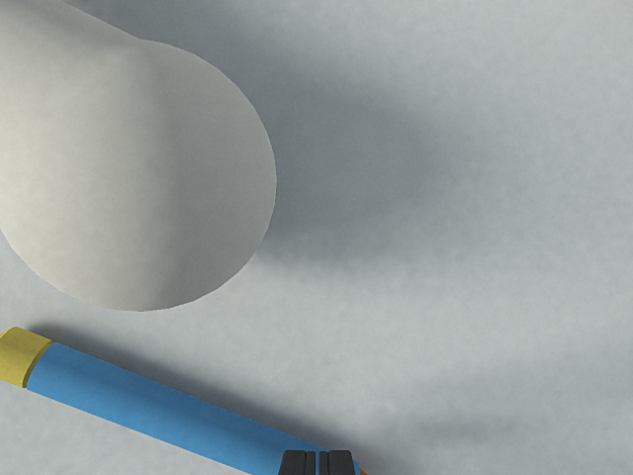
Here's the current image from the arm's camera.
the spot at column 599, row 450 z-depth = 12.0 centimeters
measured depth of the marker at column 144, row 405 = 10.1 centimeters
the bulb at column 125, row 161 distance from lens = 5.5 centimeters
the spot at column 325, row 296 camera depth = 10.6 centimeters
